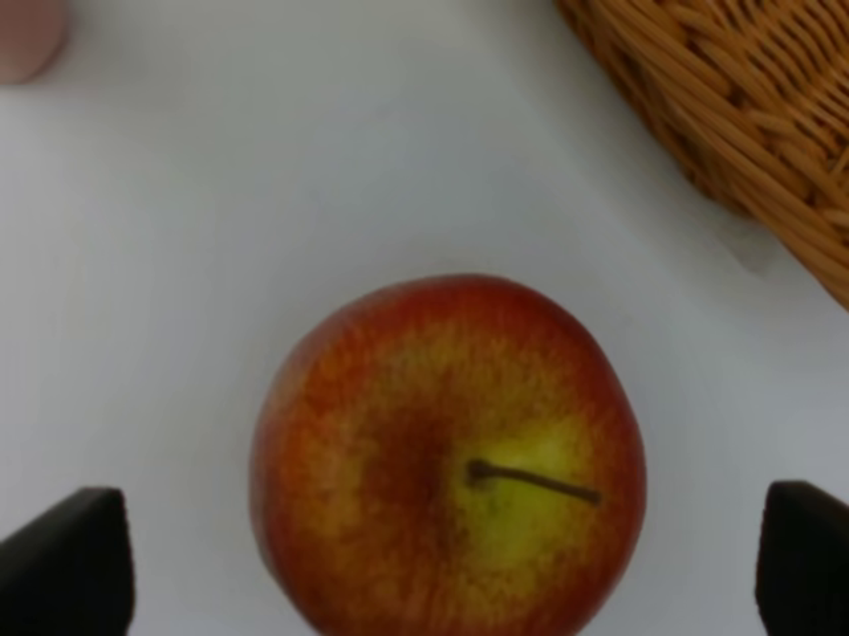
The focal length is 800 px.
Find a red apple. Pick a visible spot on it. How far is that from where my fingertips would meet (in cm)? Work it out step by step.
Where the fingertips would meet: pixel (454, 528), depth ≈ 12.0 cm
Red apple: pixel (443, 464), depth ≈ 14.1 cm
Forward = object depth - fingertip depth = 14.1 - 12.0 = 2.1 cm
Right of the fingertips ≈ -0.1 cm
Down from the fingertips ≈ -0.6 cm
Distance = √(forward² + right² + down²) = √(2.1² + (-0.1)² + (-0.6)²) = 2.2 cm
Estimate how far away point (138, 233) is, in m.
0.191
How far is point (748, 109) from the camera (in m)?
0.159
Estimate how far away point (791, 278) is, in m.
0.241
